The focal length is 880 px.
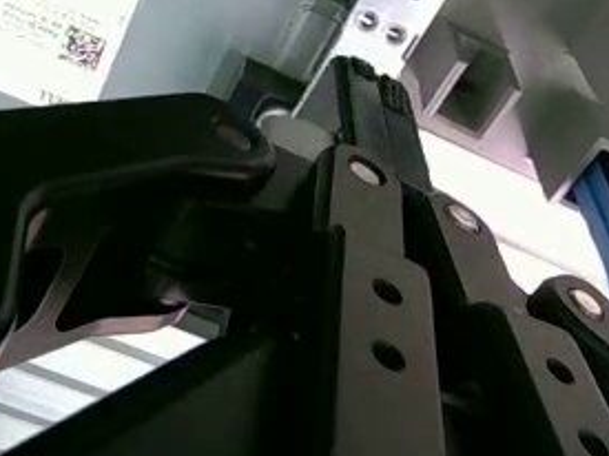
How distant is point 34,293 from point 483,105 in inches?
11.16

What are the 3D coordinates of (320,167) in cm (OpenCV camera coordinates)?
(0.2, -0.9, 12.3)

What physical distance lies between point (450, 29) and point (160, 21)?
0.18 metres

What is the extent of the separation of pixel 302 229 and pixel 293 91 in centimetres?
10.3

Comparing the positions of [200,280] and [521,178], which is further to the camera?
[521,178]

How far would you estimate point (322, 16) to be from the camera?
0.681 feet

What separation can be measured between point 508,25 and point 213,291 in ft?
0.95

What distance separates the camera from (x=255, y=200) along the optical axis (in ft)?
0.38

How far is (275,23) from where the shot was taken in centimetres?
20.9

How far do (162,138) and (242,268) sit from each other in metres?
0.02

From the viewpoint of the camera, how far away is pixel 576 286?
0.406ft

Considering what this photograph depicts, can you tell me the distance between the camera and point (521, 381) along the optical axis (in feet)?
0.30

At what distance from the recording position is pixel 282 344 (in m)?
0.09

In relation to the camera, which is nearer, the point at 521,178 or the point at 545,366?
the point at 545,366

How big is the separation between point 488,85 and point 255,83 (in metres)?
0.17

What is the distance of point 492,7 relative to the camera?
365 millimetres

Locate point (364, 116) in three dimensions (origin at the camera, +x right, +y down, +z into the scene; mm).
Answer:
(10, -19, 145)

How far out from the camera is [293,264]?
0.363ft

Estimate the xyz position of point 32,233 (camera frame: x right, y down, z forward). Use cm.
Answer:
(-2.8, 0.1, 9.0)

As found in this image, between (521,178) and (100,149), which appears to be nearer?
(100,149)

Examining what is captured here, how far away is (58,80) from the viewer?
220 millimetres
